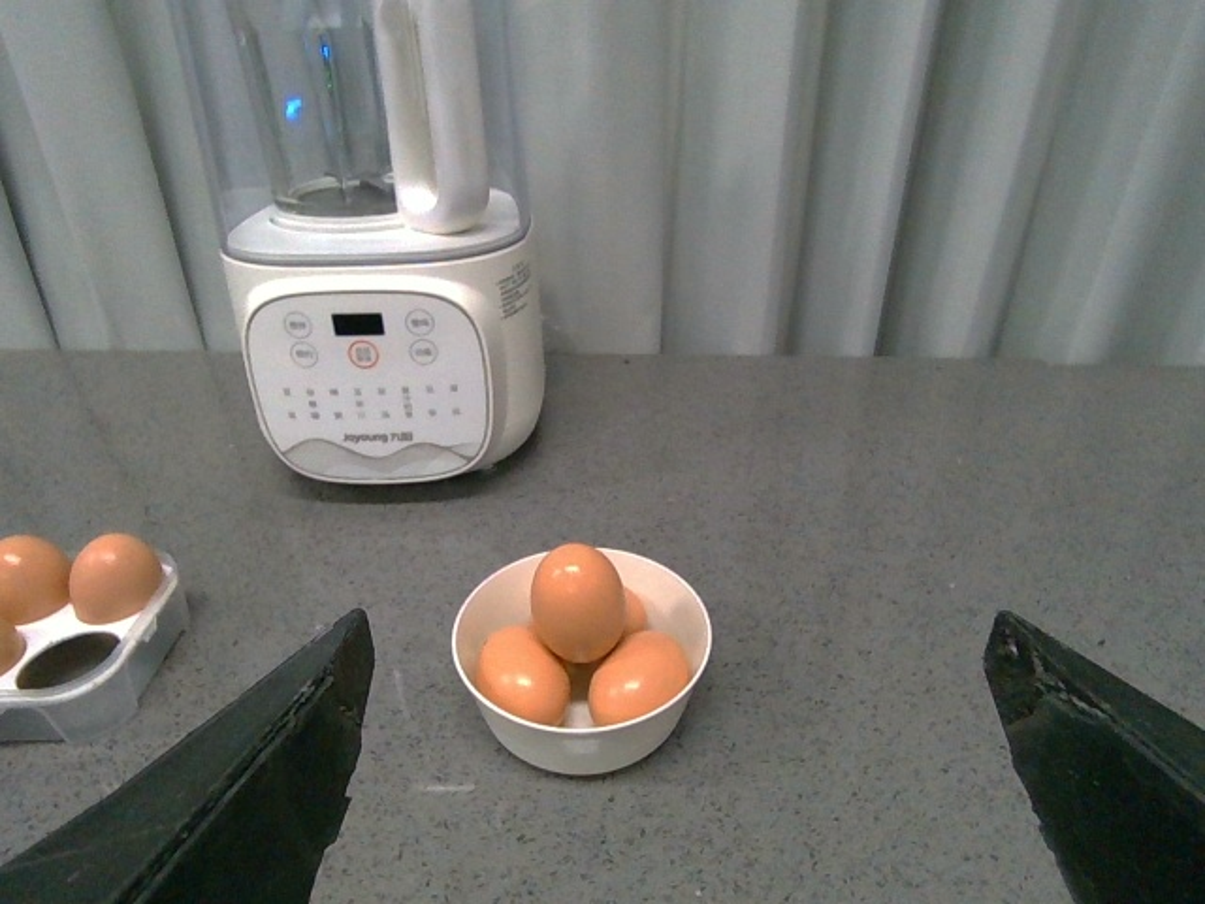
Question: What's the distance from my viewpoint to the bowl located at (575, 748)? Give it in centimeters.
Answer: About 30.9 centimeters

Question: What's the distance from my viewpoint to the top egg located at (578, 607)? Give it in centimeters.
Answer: About 32.3 centimeters

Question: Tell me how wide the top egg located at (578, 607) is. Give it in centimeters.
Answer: About 4.1 centimeters

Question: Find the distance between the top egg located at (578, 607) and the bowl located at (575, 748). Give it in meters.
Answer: About 0.058 meters

